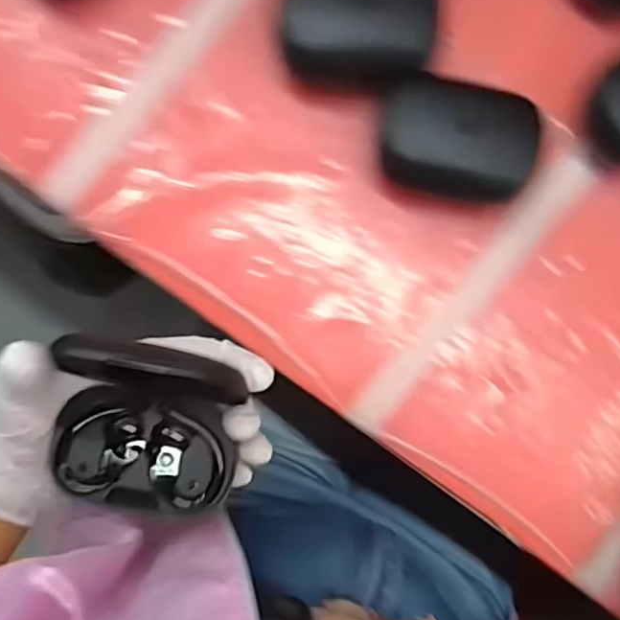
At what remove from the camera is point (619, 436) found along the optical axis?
32.0 cm

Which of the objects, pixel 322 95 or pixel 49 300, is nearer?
pixel 322 95

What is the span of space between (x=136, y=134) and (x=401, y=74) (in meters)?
0.145

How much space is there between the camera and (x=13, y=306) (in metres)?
1.172

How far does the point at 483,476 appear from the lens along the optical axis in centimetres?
32.2

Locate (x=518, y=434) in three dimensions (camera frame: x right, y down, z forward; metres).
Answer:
(0.119, 0.071, 0.325)

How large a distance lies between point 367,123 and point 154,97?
11.4 cm

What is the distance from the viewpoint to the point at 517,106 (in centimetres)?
32.2

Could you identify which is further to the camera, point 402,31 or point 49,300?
point 49,300

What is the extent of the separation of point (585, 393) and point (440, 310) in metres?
0.096

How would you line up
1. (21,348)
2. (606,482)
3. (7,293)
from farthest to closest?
1. (7,293)
2. (606,482)
3. (21,348)

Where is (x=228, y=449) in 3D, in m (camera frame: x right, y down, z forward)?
(-0.040, 0.071, 0.289)

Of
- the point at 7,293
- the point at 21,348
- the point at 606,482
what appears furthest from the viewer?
the point at 7,293

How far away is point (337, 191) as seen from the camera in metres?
0.331

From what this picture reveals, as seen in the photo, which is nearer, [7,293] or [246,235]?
[246,235]

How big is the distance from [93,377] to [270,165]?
0.146m

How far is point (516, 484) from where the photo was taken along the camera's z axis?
12.64 inches

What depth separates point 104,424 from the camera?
0.288 meters

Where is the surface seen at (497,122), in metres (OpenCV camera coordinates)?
(0.097, -0.094, 0.321)

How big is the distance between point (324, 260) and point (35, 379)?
6.23 inches

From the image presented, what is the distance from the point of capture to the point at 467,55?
331 millimetres

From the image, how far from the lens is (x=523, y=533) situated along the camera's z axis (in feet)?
1.043

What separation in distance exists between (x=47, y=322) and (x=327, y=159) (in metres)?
1.000
